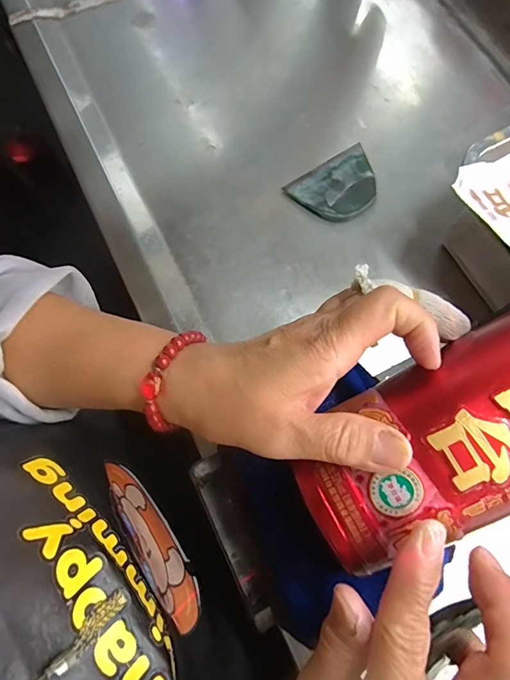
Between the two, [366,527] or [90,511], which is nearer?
[366,527]

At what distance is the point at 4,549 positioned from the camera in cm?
16.9

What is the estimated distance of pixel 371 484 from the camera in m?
0.19

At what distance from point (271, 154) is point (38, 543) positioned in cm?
65.3

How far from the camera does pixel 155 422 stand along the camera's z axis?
0.718ft

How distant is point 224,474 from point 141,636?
108 mm

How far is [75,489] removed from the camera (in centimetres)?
22.7

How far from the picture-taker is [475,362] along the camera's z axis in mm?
208

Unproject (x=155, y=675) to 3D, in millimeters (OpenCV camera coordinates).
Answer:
(-44, 146, 184)

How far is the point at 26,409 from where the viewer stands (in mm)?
251

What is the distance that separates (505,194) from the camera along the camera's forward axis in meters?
0.31

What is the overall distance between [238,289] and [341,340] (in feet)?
0.53

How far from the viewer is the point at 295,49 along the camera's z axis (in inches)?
22.82

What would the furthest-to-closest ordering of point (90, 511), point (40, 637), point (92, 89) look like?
point (92, 89), point (90, 511), point (40, 637)

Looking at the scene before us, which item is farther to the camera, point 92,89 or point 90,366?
point 92,89

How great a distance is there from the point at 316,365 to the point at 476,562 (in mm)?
107

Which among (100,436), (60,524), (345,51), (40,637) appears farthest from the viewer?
(345,51)

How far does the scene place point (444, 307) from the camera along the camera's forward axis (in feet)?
0.73

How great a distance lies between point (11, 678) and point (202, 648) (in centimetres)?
15.3

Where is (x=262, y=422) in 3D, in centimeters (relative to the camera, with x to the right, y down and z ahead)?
(0.3, 3.6, 18.5)

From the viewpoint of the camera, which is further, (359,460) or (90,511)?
(90,511)

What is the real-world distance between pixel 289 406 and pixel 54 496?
0.417ft

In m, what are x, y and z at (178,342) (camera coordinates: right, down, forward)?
(-0.041, 0.001, 0.224)
